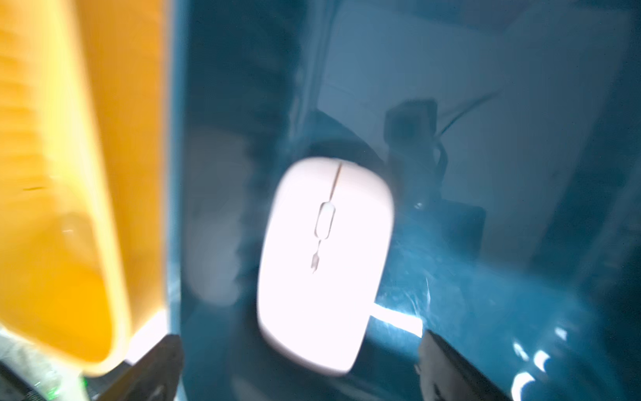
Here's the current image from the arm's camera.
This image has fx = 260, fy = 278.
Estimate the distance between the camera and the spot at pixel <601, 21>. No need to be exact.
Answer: It's 10 centimetres away.
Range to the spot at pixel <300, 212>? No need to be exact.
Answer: Around 12 centimetres.
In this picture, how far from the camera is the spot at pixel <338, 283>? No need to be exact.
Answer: The spot at pixel <338, 283> sits about 12 centimetres away.
